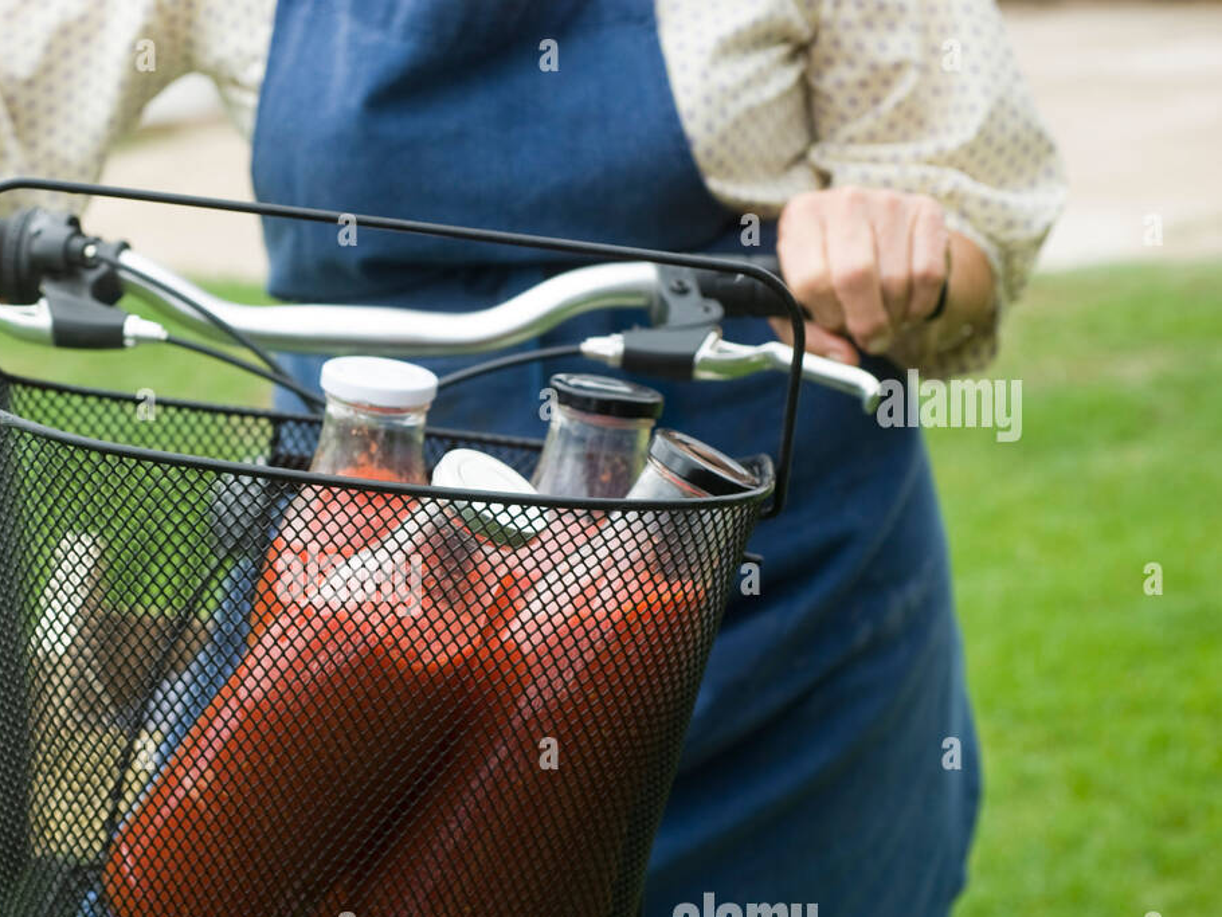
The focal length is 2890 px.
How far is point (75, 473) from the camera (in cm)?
127.4
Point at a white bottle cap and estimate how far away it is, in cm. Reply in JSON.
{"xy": [379, 383], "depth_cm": 126.9}
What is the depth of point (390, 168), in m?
1.71
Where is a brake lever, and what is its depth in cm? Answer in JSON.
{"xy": [723, 359], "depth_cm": 141.7}
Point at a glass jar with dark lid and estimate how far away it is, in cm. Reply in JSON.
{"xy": [688, 470], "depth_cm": 128.3}
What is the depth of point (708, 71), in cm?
168.1
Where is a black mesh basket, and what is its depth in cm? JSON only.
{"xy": [324, 716], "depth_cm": 125.0}
